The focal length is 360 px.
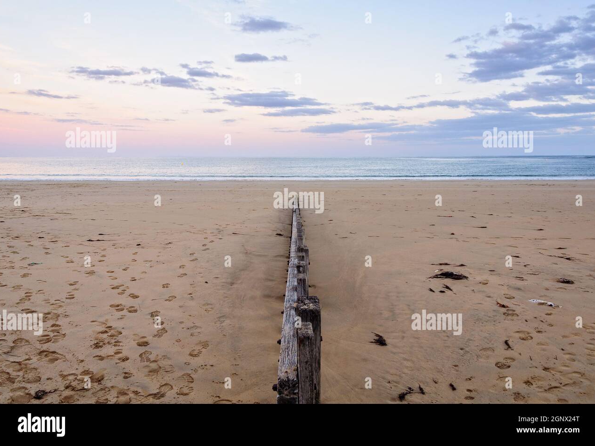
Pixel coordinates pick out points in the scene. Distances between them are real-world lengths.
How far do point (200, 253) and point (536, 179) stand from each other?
3751 centimetres

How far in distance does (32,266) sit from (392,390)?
6.77 m

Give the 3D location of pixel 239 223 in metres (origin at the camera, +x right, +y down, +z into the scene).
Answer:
(-1.91, 0.00, 11.79)

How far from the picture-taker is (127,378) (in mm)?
3555

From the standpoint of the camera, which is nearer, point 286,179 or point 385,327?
point 385,327

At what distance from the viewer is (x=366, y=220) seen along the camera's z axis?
12.5 meters

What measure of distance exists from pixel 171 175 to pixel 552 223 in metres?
42.5

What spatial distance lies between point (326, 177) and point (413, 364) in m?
37.5

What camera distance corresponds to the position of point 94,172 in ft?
163

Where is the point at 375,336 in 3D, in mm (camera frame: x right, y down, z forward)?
(1021, 1484, 4629)

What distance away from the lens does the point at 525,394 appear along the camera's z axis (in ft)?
11.0

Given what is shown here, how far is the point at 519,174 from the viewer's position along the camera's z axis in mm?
42595

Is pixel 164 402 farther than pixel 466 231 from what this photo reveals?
No

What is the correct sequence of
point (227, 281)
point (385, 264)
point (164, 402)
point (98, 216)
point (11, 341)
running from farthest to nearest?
point (98, 216) > point (385, 264) > point (227, 281) > point (11, 341) > point (164, 402)

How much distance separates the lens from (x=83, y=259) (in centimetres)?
726

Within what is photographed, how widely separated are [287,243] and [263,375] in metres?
5.87

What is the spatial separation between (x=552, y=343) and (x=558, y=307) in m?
1.18

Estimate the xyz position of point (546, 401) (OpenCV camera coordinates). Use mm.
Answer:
(2295, 1643, 3264)

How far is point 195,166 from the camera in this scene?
261 feet

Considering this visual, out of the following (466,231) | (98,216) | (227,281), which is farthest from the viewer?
(98,216)

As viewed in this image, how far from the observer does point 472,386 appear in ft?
11.6

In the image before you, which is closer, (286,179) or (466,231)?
(466,231)

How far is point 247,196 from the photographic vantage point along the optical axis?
20.1 meters
